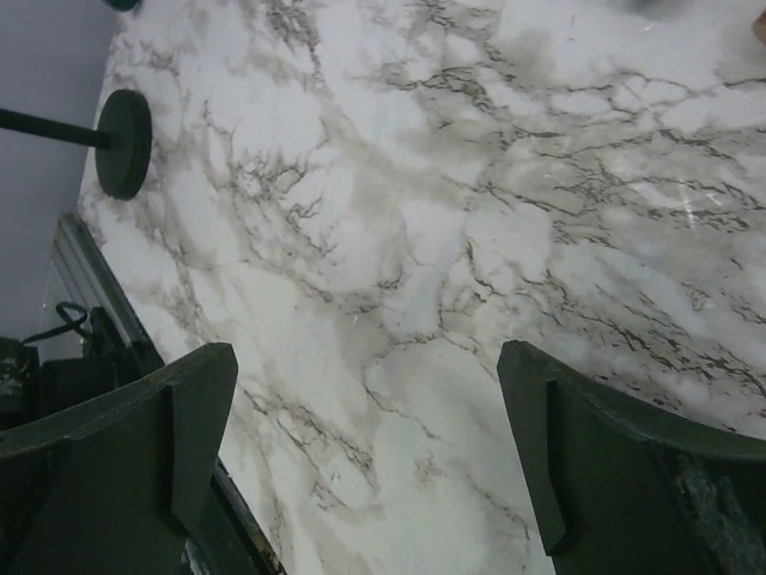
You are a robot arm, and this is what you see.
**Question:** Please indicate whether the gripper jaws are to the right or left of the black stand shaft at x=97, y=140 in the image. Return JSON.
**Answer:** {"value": "right"}

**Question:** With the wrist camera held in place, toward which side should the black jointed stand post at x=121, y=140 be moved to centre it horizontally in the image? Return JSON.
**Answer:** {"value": "right"}

